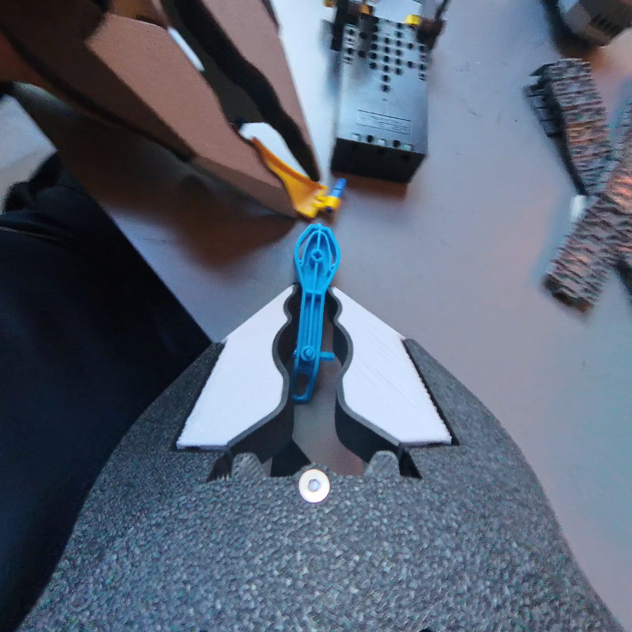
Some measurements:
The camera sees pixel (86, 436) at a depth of twelve centimetres.
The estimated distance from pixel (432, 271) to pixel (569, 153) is sixteen centimetres.
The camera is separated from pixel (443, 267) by seventeen centimetres.
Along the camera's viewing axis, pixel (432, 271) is seventeen centimetres out.
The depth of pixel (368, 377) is eight centimetres.
